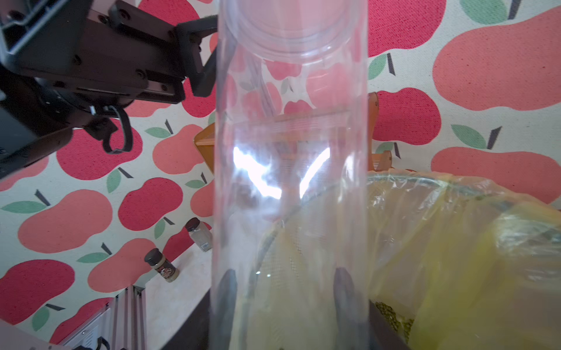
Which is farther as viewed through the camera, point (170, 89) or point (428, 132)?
point (428, 132)

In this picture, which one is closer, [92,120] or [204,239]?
[92,120]

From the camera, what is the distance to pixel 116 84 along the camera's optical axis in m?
0.132

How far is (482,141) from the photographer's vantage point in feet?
1.264

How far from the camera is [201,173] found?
0.732 m

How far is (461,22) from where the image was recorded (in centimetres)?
32.3

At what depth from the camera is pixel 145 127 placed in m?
0.601

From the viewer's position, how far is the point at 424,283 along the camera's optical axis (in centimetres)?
22.7

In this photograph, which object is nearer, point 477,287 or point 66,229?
point 477,287

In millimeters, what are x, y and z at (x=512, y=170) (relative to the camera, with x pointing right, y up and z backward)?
(444, -3, -377)

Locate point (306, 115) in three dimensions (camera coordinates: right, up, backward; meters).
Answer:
(0.009, 0.018, -0.070)

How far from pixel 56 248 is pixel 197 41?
72.6cm

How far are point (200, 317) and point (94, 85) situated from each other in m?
0.150

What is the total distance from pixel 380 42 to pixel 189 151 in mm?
633

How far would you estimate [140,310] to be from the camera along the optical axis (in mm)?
572

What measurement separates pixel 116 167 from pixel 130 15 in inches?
23.31

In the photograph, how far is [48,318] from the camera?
56.5cm
